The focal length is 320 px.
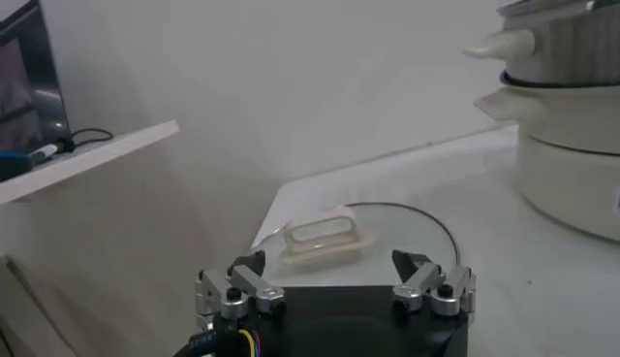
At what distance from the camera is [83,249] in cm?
82.5

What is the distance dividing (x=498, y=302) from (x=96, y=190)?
842 millimetres

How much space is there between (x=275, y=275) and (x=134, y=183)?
0.522 m

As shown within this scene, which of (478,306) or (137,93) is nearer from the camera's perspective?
(478,306)

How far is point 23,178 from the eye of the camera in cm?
31.5

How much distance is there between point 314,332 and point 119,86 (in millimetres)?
715

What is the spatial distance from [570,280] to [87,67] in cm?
85.0

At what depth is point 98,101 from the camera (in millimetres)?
679

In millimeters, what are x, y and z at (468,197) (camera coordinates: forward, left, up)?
(433, -212, -21)

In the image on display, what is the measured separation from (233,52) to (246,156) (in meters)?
0.212

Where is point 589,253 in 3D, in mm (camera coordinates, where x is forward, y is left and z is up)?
(288, -253, -66)

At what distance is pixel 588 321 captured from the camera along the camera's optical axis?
233 mm

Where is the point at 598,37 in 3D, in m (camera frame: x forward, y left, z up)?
(0.233, -0.210, 0.106)

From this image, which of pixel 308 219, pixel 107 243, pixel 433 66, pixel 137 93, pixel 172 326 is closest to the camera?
pixel 308 219

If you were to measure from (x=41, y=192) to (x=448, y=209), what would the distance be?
0.914m

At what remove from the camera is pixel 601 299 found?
245 mm

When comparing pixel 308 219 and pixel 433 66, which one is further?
pixel 433 66

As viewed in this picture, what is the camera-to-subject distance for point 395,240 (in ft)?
1.294

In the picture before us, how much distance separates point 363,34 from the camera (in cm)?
58.8

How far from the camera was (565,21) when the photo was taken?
248 mm

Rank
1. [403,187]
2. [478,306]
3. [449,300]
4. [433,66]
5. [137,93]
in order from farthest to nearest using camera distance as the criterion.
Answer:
[137,93], [433,66], [403,187], [478,306], [449,300]

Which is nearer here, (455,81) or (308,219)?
(308,219)

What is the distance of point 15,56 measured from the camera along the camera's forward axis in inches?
23.46
